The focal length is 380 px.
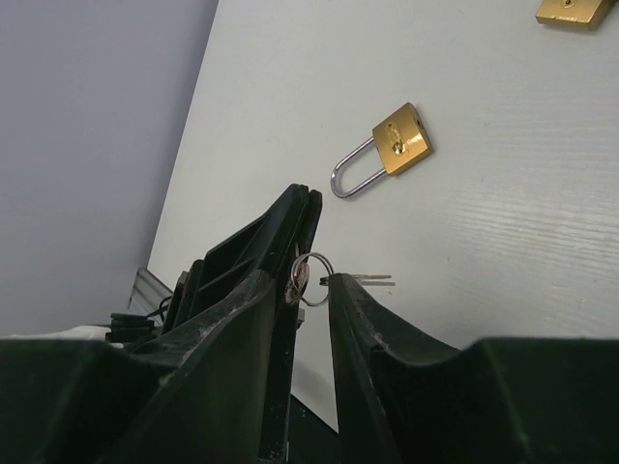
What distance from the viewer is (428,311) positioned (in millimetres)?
315

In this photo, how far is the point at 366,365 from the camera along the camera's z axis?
62mm

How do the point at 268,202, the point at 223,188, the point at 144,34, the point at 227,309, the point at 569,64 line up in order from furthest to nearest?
1. the point at 144,34
2. the point at 223,188
3. the point at 268,202
4. the point at 569,64
5. the point at 227,309

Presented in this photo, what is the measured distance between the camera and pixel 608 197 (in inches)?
9.47

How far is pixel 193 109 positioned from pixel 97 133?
182 millimetres

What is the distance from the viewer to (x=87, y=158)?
2.277 ft

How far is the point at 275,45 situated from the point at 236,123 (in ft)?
0.429

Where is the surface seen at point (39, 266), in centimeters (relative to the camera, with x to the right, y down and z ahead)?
(-48.5, 6.7, 68.0)

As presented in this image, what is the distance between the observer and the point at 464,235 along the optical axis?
0.305m

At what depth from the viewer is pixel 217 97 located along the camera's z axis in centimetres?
67.9

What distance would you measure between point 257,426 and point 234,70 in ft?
2.126

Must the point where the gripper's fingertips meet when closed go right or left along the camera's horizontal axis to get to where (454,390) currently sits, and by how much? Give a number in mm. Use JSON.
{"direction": "right", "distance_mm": 16}

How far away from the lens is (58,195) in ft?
2.216

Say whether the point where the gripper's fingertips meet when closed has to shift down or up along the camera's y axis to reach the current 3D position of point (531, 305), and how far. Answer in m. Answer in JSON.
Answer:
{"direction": "down", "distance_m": 0.035}

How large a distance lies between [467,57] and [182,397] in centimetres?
36.7

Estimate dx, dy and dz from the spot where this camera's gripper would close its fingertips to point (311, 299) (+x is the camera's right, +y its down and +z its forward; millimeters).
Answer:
(8, 58, 267)

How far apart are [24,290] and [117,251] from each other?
0.543 feet

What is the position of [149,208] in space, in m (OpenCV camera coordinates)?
(-0.328, -0.044, 0.786)

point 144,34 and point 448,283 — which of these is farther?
point 144,34

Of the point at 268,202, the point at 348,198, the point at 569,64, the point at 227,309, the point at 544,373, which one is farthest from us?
the point at 268,202

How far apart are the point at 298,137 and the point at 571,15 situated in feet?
0.977

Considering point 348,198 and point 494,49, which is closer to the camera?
point 494,49

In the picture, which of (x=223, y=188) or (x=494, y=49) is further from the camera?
(x=223, y=188)

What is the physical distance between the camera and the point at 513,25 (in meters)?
0.306

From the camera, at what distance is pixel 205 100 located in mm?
712

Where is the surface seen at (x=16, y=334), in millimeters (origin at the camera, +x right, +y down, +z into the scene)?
(-481, 175, 622)

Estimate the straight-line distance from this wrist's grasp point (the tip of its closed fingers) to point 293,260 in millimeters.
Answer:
23
